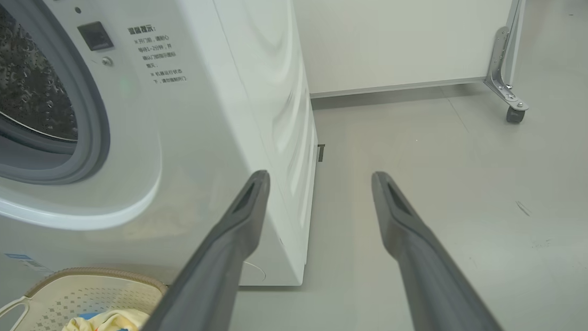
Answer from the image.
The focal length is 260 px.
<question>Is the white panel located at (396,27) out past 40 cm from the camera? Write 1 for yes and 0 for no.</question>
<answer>1</answer>
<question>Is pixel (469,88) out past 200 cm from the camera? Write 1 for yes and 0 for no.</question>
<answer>0</answer>
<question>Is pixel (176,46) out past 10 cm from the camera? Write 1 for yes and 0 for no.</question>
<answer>1</answer>
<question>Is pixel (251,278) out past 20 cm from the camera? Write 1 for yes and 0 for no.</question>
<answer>1</answer>
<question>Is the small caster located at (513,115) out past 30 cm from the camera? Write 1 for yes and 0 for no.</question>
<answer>1</answer>
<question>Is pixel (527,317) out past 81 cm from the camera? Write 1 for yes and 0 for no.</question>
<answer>0</answer>
